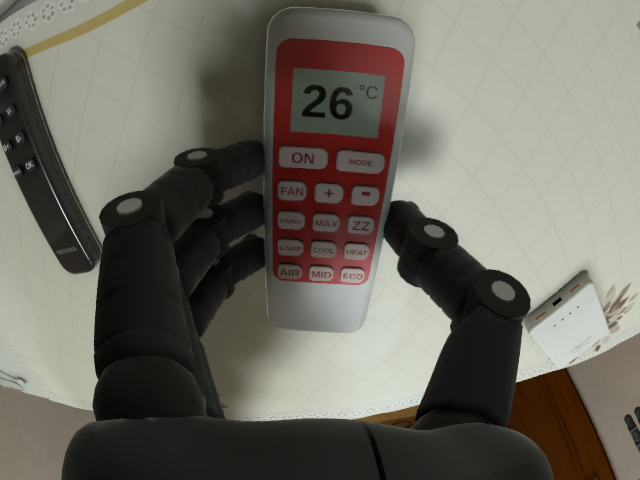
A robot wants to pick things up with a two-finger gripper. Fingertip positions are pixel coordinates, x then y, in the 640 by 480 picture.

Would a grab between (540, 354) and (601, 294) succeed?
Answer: Yes

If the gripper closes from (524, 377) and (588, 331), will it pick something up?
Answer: No

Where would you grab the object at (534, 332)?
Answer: [[534, 350], [603, 296]]

